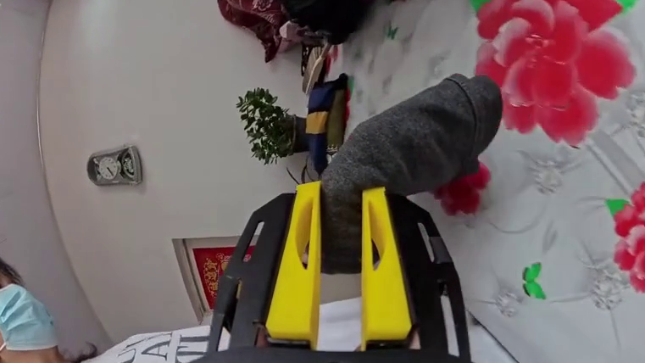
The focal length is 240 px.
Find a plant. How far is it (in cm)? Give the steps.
Location: (270, 130)
Endpoints: (258, 88), (280, 157)
Size in the image = √((280 − 258)² + (157 − 88)²) = 72 px
Actual size ≈ 41.9 cm
Depth = focal length × actual size ÷ size in the image = 240 × 41.9 ÷ 72 = 139.7 cm
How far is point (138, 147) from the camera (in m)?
1.654
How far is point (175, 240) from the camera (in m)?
2.021
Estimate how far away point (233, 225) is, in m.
2.039
